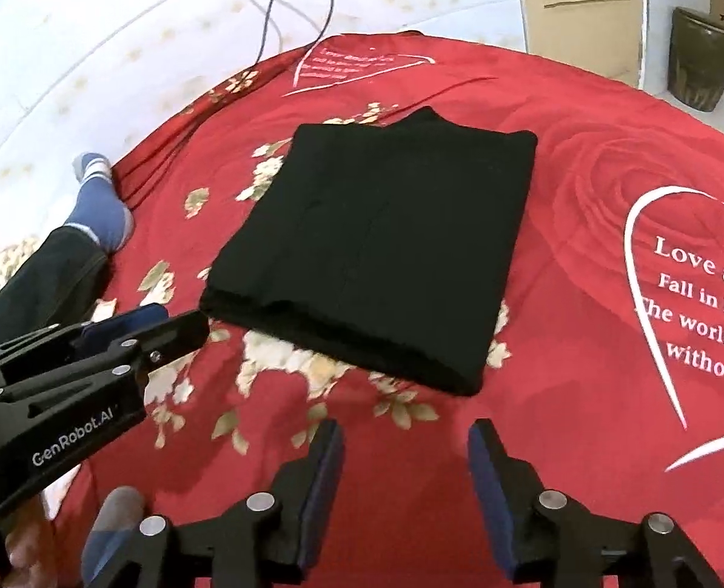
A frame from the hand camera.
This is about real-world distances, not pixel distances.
Prompt: how far apart pixel x=646, y=134 and pixel x=384, y=269
Response: 11.1 inches

Prompt: What's the distance to pixel x=384, y=269 from the camera position?
Response: 8.0 inches

Prompt: I need to know: is pixel x=267, y=400 nearer the camera than pixel x=373, y=82 is?
Response: yep

Prompt: please estimate depth for pixel x=646, y=134
Response: 9.6 inches

Prompt: Now determine: pixel x=113, y=184 or pixel x=395, y=384, which is farther from the camera?
Response: pixel x=113, y=184

Prompt: Estimate how far from the lens pixel x=466, y=264 is.
Response: 7.6 inches

Prompt: how far apart pixel x=373, y=82 and pixel x=466, y=264
Response: 13.9 inches

